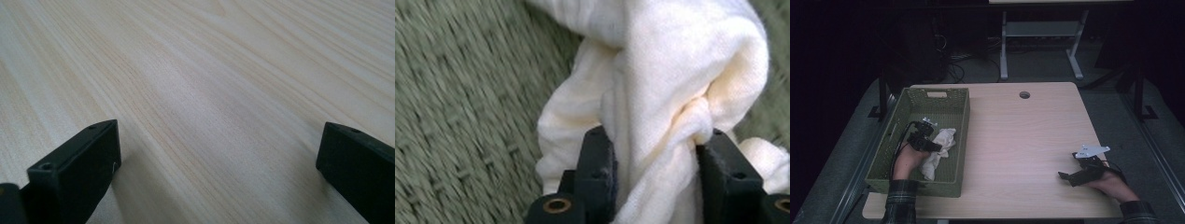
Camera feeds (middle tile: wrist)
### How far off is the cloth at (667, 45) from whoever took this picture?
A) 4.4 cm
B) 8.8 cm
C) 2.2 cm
B

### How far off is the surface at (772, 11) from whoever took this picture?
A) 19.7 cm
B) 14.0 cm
B

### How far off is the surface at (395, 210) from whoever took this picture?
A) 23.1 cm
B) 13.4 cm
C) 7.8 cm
B

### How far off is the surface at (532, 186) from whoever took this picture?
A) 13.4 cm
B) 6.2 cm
A

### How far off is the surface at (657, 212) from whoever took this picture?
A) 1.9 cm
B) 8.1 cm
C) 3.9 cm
B

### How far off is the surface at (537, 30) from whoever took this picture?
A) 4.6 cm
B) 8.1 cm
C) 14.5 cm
C

